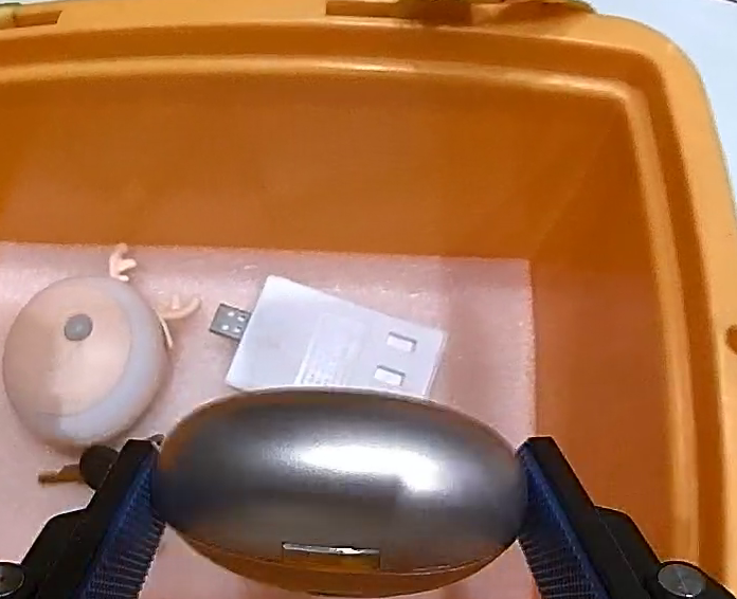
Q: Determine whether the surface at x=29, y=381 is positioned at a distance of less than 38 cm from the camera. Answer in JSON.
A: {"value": true}
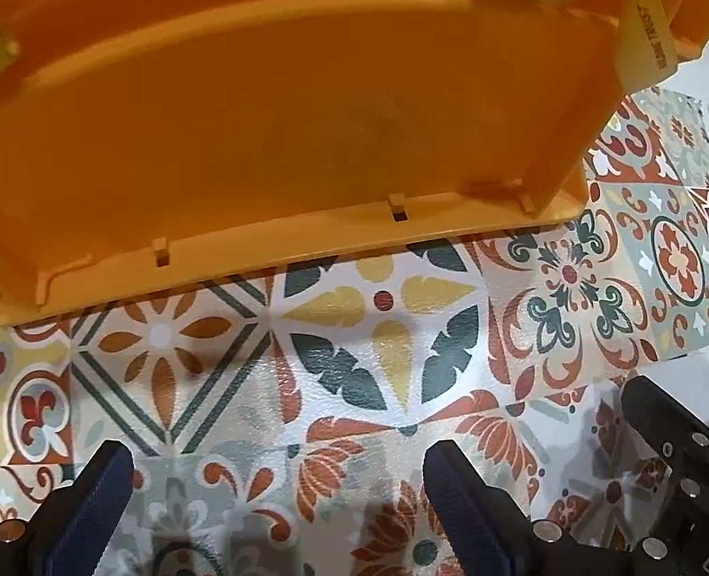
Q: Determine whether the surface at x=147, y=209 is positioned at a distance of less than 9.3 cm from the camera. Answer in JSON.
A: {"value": false}
